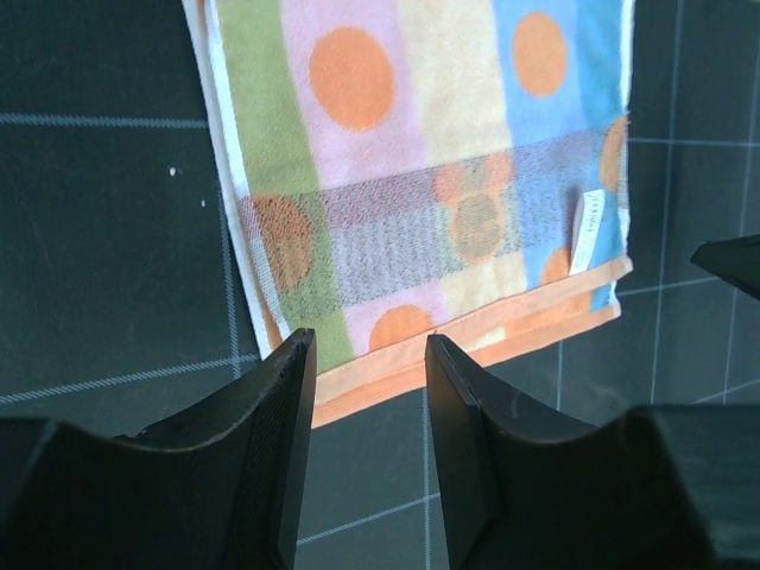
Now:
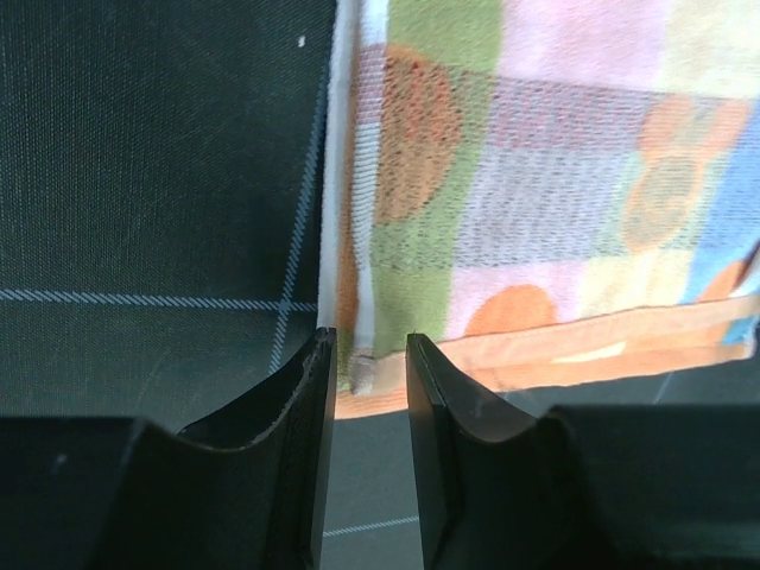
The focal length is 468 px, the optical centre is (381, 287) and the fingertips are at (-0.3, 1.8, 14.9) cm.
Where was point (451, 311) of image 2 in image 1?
[351, 336]
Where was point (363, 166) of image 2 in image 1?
[259, 262]
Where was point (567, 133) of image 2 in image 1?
[382, 207]
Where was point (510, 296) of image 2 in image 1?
[391, 316]
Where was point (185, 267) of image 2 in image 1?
[166, 349]
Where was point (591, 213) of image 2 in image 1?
[427, 247]
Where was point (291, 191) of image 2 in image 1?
[220, 286]
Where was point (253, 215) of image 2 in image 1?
[200, 306]
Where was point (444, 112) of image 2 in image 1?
[297, 219]
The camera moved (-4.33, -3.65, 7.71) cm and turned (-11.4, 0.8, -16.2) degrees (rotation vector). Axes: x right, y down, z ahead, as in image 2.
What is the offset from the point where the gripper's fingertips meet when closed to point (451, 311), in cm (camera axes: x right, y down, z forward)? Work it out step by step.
Same point in image 1: (351, 336)
Lens distortion: small
With the camera's turn undone = (351, 336) rotated by (11.4, -0.8, 16.2) degrees = (345, 233)
Parallax in x = 345 - 451 = -106 px
Pixels from centre = 345 - 381 = -36 px
Depth = (focal length · move right - pixels from centre · move ahead) / parallax = (468 · (-4.33) - (-36) · 7.71) / (-106) = (-2026.44 - (-277.56)) / (-106) = -1748.88 / (-106) = 16.5 cm
Right of the camera = (x - centre x) · depth / focal length = (451 - 381) · 16.5 / 468 = 2.5 cm
Down from the camera = (y - centre y) · depth / focal length = (311 - 287) · 16.5 / 468 = 0.8 cm
Offset = (right, down, depth) - fingertips = (2.5, 0.8, 16.5) - (-0.3, 1.8, 14.9) = (2.8, -1.0, 1.6) cm
Is that point where the fingertips would close? no
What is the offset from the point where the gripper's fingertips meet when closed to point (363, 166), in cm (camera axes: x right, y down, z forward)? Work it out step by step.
Same point in image 1: (259, 262)
Lens distortion: small
With the camera's turn undone = (259, 262) rotated by (11.4, -0.8, 16.2) degrees = (273, 131)
Parallax in x = 273 - 363 = -90 px
Pixels from centre = 273 - 381 = -108 px
Depth = (focal length · move right - pixels from centre · move ahead) / parallax = (468 · (-4.33) - (-108) · 7.71) / (-90) = (-2026.44 - (-832.68)) / (-90) = -1193.76 / (-90) = 13.3 cm
Right of the camera = (x - centre x) · depth / focal length = (363 - 381) · 13.3 / 468 = -0.5 cm
Down from the camera = (y - centre y) · depth / focal length = (166 - 287) · 13.3 / 468 = -3.4 cm
Offset = (right, down, depth) - fingertips = (-0.5, -3.4, 13.3) - (-0.3, 1.8, 14.9) = (-0.2, -5.2, -1.6) cm
Is that point where the fingertips would close? no
